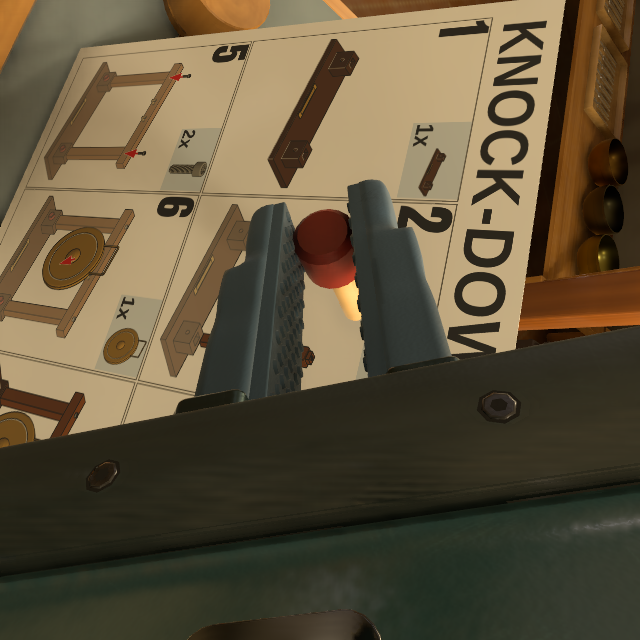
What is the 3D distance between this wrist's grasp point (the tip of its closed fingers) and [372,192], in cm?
2.1

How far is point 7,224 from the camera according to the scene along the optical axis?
0.313 metres

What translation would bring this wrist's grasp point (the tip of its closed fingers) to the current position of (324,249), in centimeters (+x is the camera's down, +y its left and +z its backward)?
(0.9, 0.0, 1.3)

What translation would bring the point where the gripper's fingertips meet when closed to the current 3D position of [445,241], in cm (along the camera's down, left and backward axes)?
(-0.4, -5.1, -6.4)

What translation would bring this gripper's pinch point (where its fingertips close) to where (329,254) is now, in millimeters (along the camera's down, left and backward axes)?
(11, -1, 13)

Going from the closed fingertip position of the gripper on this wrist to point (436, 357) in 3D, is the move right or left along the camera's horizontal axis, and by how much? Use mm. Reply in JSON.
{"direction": "right", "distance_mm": 18}

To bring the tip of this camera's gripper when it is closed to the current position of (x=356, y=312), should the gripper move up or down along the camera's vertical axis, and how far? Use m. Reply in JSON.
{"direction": "down", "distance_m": 0.026}

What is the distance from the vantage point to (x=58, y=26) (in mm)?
348

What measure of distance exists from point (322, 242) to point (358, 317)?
4.9 cm

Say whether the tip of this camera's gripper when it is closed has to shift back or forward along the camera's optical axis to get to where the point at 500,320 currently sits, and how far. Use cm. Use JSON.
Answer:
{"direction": "forward", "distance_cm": 4.5}

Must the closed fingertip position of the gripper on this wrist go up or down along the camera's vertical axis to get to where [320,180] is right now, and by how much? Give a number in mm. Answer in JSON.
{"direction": "up", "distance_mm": 38}

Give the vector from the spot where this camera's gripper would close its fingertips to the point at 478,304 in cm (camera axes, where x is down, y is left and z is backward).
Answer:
(2.2, -6.0, -5.0)

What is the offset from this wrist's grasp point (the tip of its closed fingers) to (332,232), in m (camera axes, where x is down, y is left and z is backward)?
(0.005, -0.002, 0.011)

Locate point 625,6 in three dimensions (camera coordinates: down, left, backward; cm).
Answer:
(-145.5, -141.8, -239.5)

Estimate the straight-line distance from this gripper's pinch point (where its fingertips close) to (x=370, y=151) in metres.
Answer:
0.107

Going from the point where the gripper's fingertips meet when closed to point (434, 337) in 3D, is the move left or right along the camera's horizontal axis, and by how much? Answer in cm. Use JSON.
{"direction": "right", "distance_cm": 1.8}

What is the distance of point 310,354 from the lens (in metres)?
0.217

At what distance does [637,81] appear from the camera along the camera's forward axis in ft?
7.974
